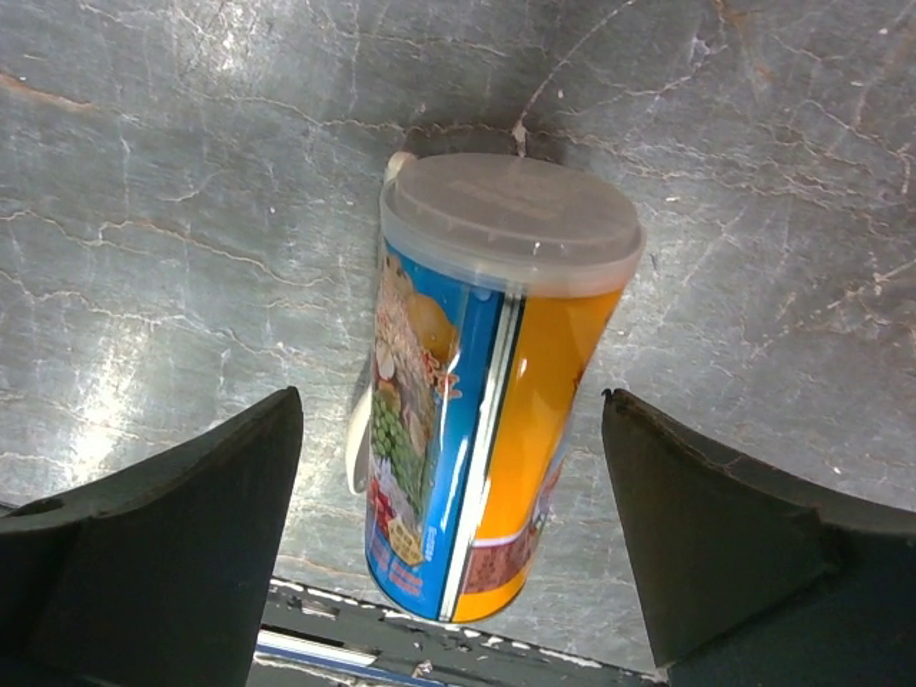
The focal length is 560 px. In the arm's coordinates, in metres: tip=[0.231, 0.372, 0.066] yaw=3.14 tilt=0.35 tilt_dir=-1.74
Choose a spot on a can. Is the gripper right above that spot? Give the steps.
Can: pixel (510, 254)
Going straight down, the gripper lands at: (450, 408)
Offset right in the picture ≈ 0.012 m
Offset up in the picture ≈ 0.049 m
Picture right, in the arm's axes = (cos(yaw), sin(yaw)) = (cos(3.14), sin(3.14)) = (-1.000, 0.002)
Picture up, in the arm's axes = (-sin(yaw), cos(yaw)) = (-0.002, -1.000)
Move = offset right * picture right + offset up * picture up = 0.012 * (-1.000, 0.002) + 0.049 * (-0.002, -1.000) = (-0.012, -0.049) m
New position = tip + move = (0.231, 0.372) + (-0.012, -0.049) = (0.219, 0.323) m
Length of the move = sqrt((-0.012)^2 + (-0.049)^2) = 0.050 m
Lined up (within 0.02 m)? 0.050 >= 0.02, so no
